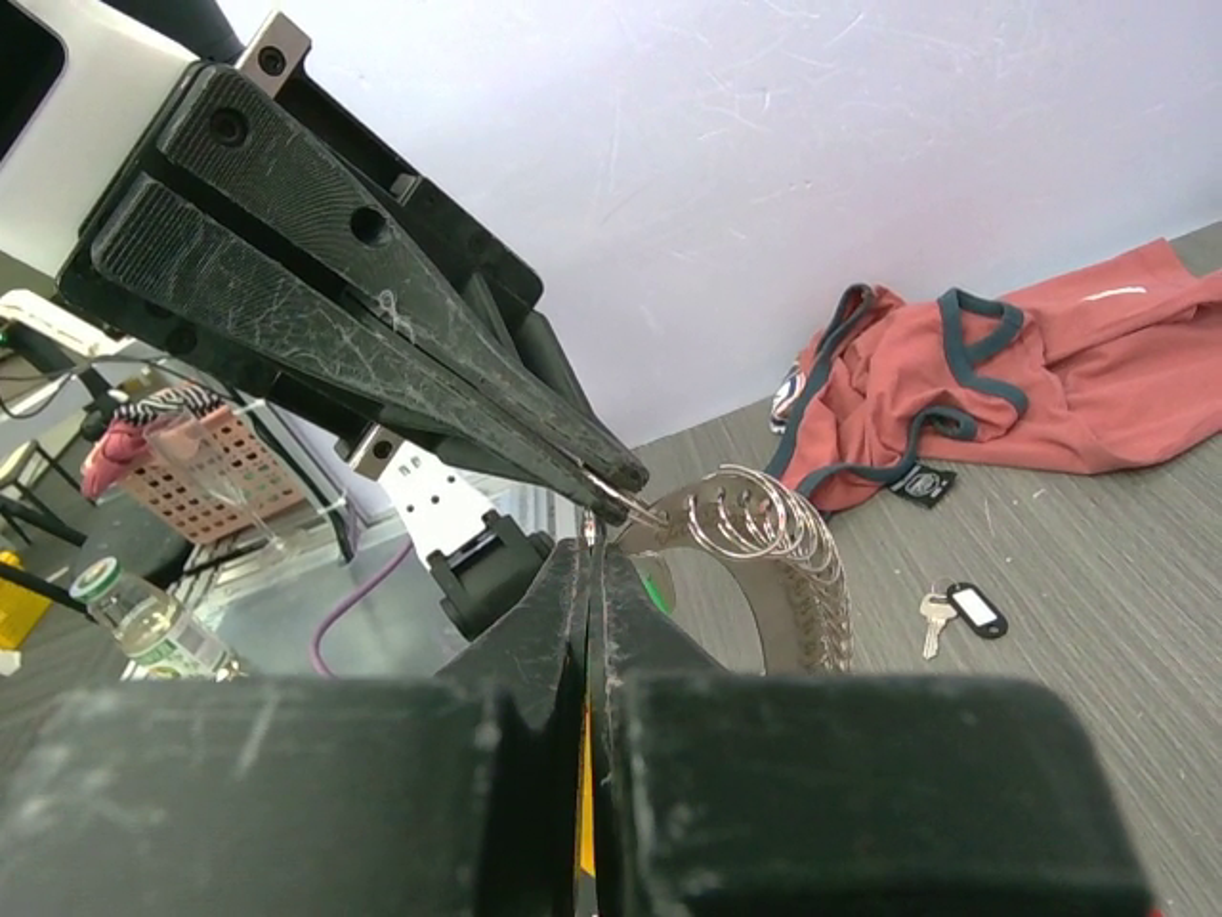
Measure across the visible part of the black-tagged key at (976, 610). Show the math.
Actual span ≈ 4.3 cm
Opposite edges: (952, 586), (1001, 635)
Apparent span = √((1001 − 952)² + (635 − 586)²) = 69 px
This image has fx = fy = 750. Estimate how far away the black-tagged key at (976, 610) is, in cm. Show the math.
Depth = focal length × actual span / apparent span = 750 × 4.3 / 69 = 46.7 cm
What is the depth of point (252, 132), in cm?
15.0
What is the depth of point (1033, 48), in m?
0.64
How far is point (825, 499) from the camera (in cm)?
59.8
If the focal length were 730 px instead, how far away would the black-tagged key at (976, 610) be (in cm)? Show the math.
Depth = focal length × actual span / apparent span = 730 × 4.3 / 69 = 45.5 cm
